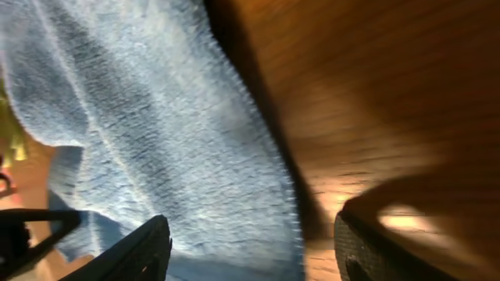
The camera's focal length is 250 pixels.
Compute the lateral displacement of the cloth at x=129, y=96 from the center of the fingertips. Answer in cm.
left 6.6

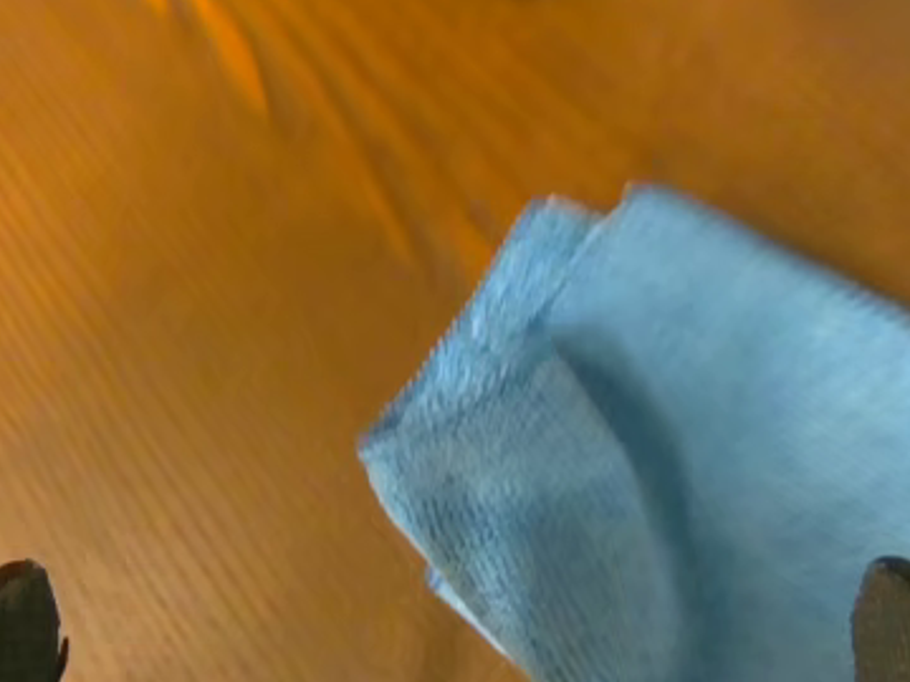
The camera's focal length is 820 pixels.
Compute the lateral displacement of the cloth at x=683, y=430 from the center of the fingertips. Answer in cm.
right 5.0

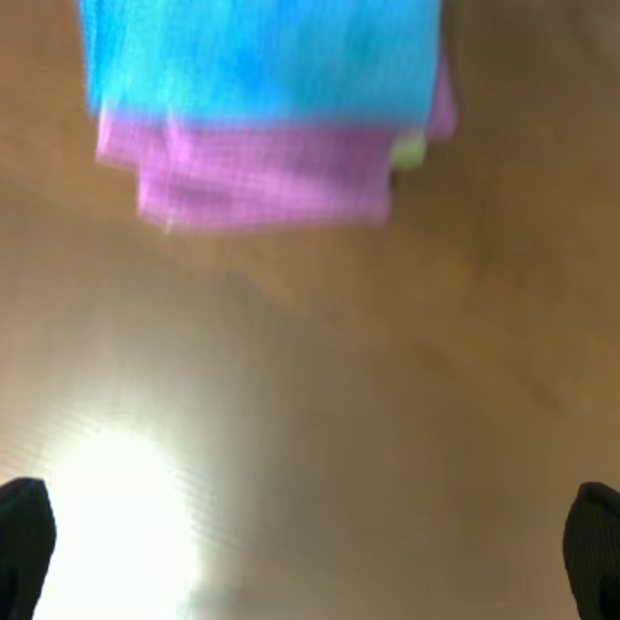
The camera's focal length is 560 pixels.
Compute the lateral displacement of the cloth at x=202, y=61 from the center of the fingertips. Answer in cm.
left 4.7

